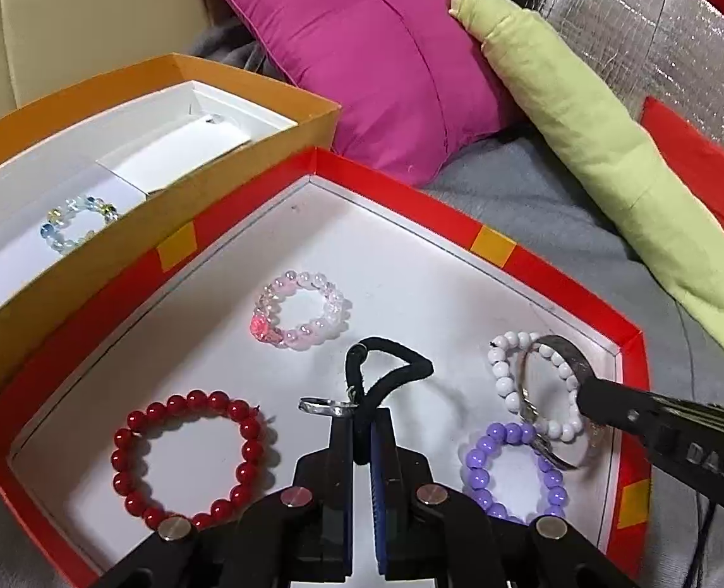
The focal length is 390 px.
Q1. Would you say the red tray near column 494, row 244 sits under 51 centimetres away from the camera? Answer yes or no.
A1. Yes.

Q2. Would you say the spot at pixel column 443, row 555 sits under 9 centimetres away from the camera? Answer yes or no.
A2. Yes.

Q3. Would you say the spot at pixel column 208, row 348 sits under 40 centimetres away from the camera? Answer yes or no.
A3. Yes.

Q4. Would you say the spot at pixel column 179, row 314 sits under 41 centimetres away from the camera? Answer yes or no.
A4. Yes.

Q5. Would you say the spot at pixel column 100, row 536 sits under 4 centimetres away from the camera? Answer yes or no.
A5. No.

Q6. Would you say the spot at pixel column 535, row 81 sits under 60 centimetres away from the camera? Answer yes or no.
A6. Yes.

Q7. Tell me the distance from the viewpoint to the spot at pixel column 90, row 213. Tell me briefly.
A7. 19.4 centimetres or so.

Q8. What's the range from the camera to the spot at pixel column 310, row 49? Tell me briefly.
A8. Maybe 27.2 centimetres.

